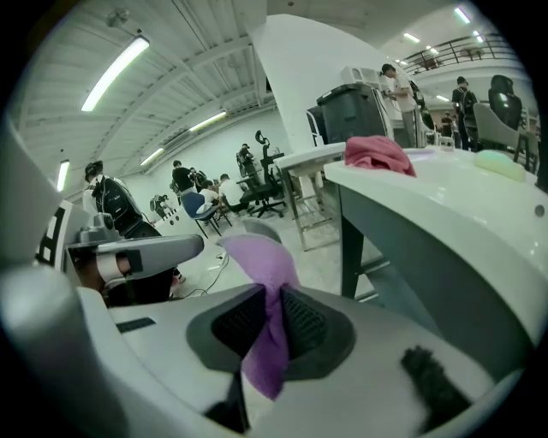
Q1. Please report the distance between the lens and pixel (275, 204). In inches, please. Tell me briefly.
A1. From where the picture was taken, pixel (275, 204) is about 80 inches away.

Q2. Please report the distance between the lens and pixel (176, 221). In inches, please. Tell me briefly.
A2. From where the picture was taken, pixel (176, 221) is about 85 inches away.

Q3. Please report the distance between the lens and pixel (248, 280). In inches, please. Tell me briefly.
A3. From where the picture was taken, pixel (248, 280) is about 40 inches away.

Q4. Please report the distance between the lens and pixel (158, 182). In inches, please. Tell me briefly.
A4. From where the picture was taken, pixel (158, 182) is about 148 inches away.

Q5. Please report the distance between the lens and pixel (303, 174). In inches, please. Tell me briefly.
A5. From where the picture was taken, pixel (303, 174) is about 35 inches away.

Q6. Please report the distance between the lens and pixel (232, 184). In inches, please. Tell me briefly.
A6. From where the picture was taken, pixel (232, 184) is about 87 inches away.

